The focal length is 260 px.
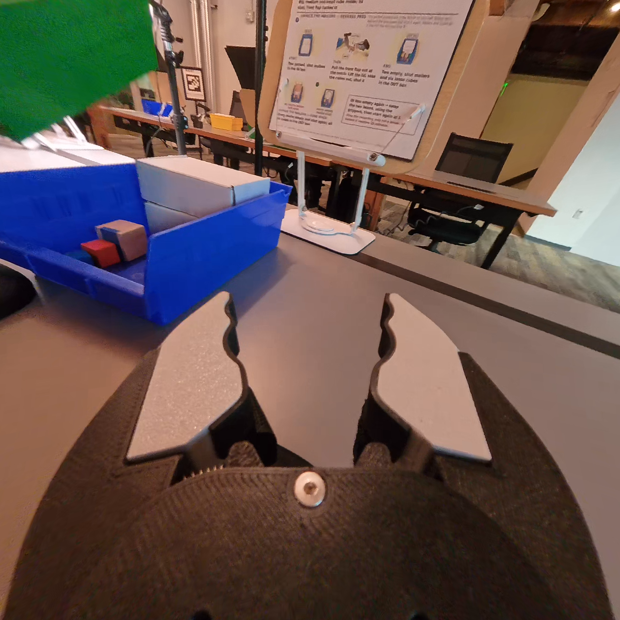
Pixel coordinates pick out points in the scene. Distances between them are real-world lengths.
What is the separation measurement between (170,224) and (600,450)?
21.94 inches

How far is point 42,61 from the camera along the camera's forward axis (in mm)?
259

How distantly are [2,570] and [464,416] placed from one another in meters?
0.217

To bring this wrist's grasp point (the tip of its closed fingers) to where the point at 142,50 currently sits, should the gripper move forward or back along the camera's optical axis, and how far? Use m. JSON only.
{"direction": "forward", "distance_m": 0.187}

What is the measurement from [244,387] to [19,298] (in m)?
0.322

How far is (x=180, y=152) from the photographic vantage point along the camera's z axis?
2.835 ft

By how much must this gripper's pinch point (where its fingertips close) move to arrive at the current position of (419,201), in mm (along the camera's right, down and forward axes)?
(697, -676, 1504)

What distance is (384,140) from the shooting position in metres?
0.420

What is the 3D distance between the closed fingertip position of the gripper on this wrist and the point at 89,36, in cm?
40.5

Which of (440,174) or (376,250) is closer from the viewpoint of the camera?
(376,250)

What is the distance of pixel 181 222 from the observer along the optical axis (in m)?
0.382

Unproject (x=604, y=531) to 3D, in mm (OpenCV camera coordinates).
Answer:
(204, 153, 180)

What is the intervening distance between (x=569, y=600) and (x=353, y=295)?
344mm

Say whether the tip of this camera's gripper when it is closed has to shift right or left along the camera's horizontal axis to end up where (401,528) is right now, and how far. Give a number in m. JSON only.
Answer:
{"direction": "right", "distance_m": 0.016}

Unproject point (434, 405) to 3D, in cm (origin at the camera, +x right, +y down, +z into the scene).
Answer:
(3.4, 2.6, 7.1)

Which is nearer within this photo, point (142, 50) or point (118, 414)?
point (118, 414)

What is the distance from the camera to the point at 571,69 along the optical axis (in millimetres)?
4590

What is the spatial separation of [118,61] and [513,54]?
23.774ft

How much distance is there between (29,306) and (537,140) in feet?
23.615

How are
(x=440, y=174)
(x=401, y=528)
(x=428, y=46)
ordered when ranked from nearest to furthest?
(x=401, y=528) → (x=428, y=46) → (x=440, y=174)

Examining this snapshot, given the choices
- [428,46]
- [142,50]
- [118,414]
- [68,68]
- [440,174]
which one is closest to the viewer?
[118,414]

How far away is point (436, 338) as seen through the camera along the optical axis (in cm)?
9.5

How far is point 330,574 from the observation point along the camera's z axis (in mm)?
40

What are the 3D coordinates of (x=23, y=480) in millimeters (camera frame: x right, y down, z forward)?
(-167, 99, 151)

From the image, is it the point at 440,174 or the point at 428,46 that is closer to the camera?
the point at 428,46

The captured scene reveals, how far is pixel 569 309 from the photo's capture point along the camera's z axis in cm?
45.9

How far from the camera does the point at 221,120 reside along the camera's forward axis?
2.368m
